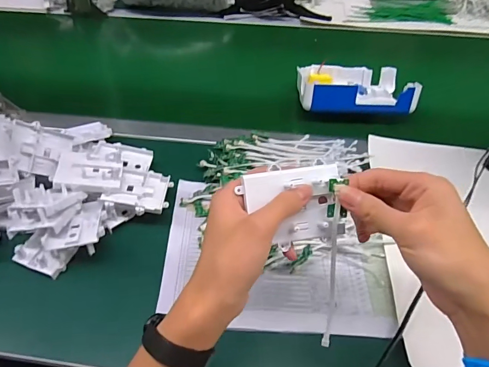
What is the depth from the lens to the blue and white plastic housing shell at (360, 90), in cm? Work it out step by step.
Edge pixels: (296, 85), (422, 90)
Physical span across the line of sight ≈ 22.4 cm
Span in the image = √((422 - 296)² + (90 - 85)²) = 126 px
Focal length ≈ 370 px
Distance = focal length · physical span / span in the image = 370 · 22.4 / 126 = 65.8 cm
